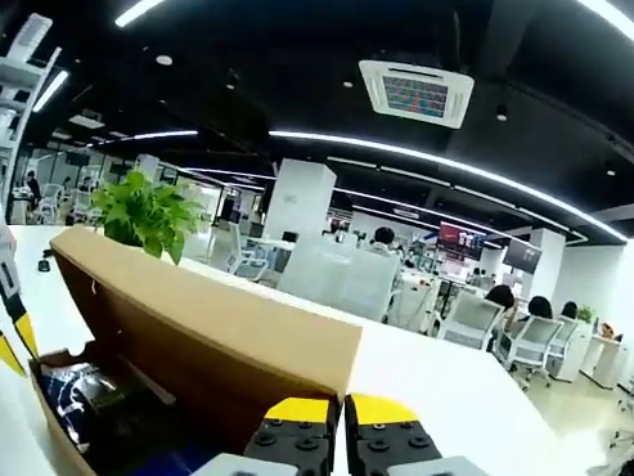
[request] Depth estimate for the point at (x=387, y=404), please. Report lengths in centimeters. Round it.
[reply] Looks like 9 cm.
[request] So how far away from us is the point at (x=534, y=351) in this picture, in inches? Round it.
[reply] It's about 70 in away.
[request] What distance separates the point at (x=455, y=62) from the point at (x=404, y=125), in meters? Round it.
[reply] About 1.35 m apart.
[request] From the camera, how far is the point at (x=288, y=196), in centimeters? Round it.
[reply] Looks like 509 cm.
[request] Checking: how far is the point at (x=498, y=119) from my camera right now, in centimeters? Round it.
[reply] About 211 cm from the camera.
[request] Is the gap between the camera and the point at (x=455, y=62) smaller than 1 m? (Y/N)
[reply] N
